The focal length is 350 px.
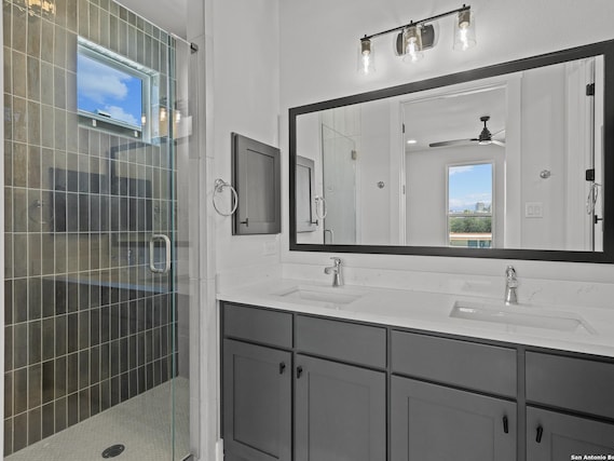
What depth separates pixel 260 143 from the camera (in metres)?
2.15

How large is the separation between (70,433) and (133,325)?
20.6 inches

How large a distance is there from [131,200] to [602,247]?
6.86 feet

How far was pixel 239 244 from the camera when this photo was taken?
201cm

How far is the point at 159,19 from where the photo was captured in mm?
2227

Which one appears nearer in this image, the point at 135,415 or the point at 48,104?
the point at 48,104

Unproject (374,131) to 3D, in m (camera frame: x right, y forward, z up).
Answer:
(0.40, 2.06, 0.58)

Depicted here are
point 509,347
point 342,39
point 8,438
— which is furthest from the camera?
point 342,39

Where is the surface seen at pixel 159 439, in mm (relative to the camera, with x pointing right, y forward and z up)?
(-719, 1745, -1021)

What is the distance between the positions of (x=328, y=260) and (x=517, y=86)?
135 centimetres

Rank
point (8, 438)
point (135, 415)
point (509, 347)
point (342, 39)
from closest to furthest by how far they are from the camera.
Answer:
point (509, 347) < point (8, 438) < point (135, 415) < point (342, 39)

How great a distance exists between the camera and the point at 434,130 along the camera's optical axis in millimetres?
1864

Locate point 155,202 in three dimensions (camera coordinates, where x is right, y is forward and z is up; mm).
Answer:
(-707, 1678, 132)

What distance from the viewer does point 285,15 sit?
2.34m

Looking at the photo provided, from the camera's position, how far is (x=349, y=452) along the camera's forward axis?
1.46 meters

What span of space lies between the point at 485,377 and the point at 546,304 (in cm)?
63

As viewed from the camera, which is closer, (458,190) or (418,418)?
(418,418)

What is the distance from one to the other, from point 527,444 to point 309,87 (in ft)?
6.90

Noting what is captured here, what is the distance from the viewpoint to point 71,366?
1.63 m

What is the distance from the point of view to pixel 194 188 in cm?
181

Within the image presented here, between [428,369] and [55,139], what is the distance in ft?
5.74

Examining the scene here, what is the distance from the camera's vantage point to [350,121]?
2139 millimetres

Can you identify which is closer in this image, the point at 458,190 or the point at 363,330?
the point at 363,330
